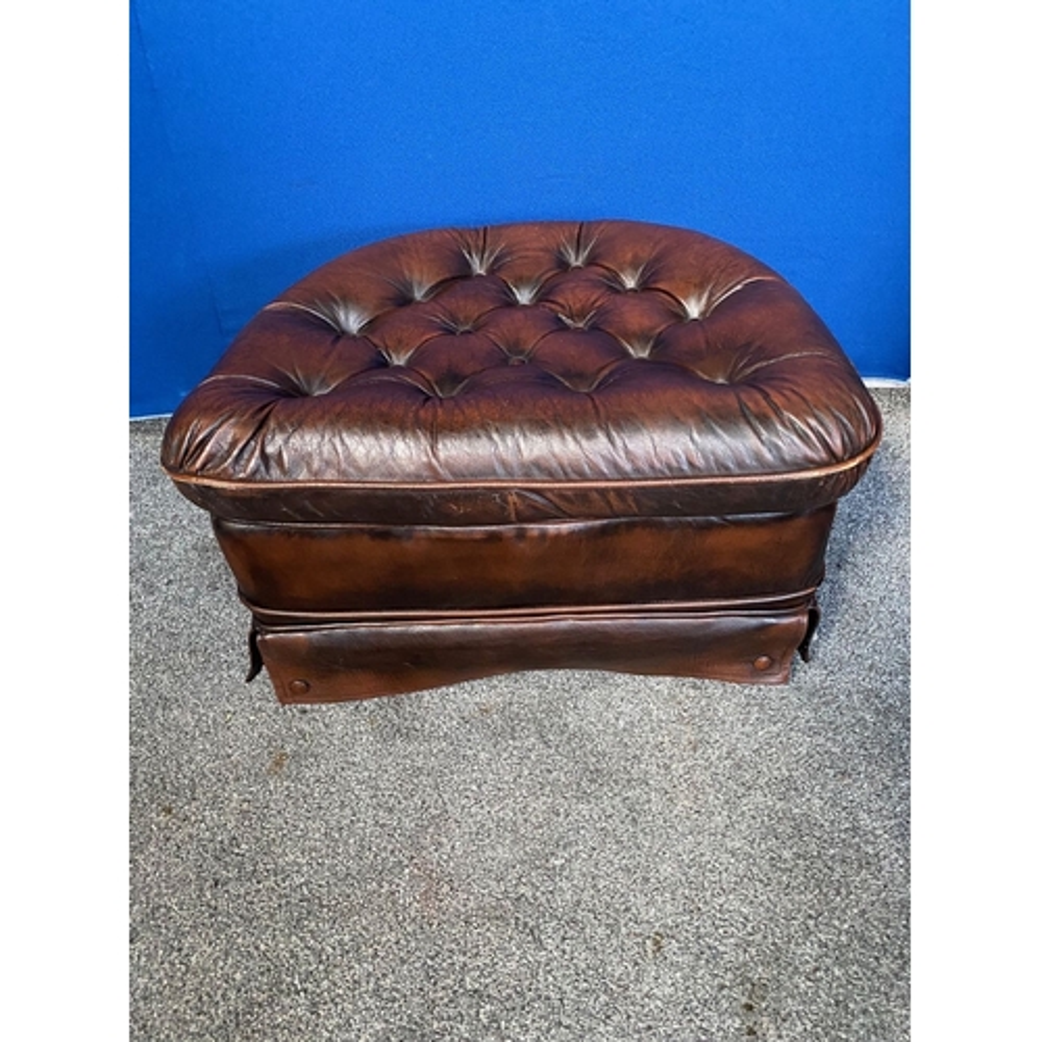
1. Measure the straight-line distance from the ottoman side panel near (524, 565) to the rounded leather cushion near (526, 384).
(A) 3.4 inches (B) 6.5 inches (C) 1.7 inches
(B)
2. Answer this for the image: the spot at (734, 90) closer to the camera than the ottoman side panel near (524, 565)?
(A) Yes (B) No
(B)
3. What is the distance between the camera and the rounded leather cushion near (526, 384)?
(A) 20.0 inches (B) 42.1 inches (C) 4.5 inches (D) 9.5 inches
(B)
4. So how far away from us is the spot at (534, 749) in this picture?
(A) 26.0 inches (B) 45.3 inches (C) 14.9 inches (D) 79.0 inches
(B)
